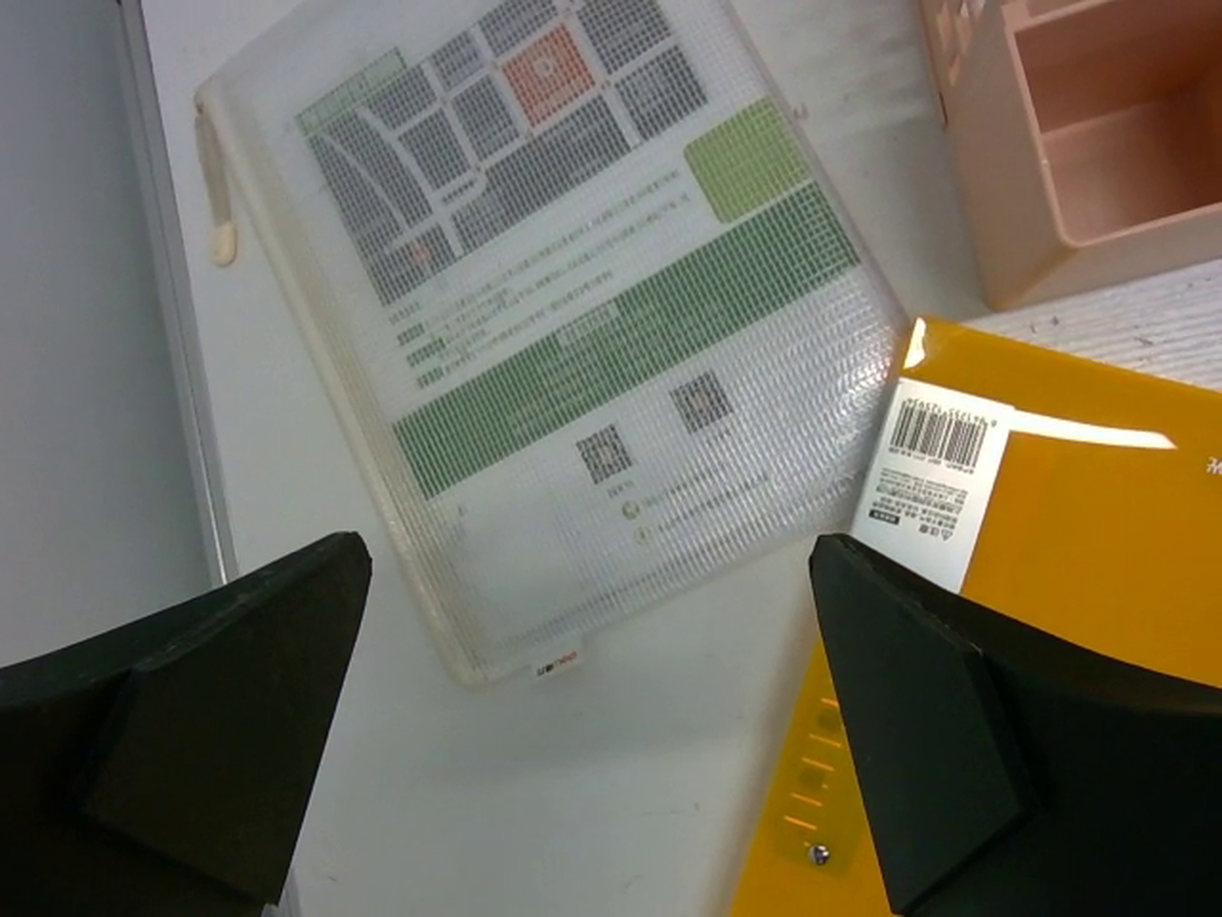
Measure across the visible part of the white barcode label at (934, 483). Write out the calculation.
Real size ≈ 4.1 cm
Opposite edges: (873, 464), (988, 500)
Size in the image = √((988 − 873)² + (500 − 464)²) = 121 px
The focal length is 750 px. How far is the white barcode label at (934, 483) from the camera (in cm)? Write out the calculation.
Distance from the camera = focal length × real size / size in the image = 750 × 4.1 / 121 = 25.4 cm
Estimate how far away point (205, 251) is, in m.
0.367
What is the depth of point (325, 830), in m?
0.348
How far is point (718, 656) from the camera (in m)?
0.302
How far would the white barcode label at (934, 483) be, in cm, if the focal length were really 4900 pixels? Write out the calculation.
Distance from the camera = focal length × real size / size in the image = 4900 × 4.1 / 121 = 166.0 cm
